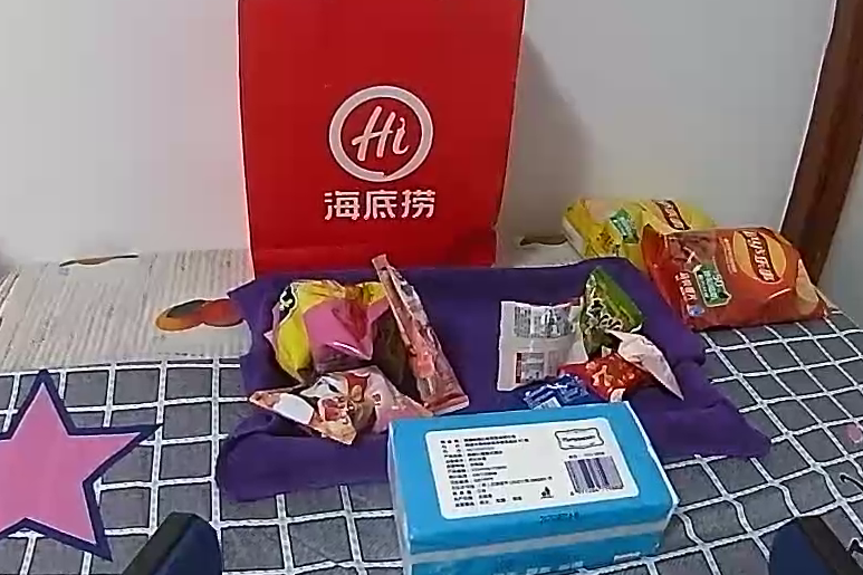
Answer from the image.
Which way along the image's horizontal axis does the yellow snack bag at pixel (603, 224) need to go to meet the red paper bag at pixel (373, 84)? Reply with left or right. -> left
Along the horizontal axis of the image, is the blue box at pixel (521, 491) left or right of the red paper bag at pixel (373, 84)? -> right
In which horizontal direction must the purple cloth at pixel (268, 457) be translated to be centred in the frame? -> right
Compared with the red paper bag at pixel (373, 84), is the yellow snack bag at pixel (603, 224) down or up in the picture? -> down
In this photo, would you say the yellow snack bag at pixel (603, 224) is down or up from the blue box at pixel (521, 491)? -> up
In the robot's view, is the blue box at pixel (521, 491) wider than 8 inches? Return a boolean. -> False
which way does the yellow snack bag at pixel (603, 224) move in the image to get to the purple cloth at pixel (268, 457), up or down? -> down
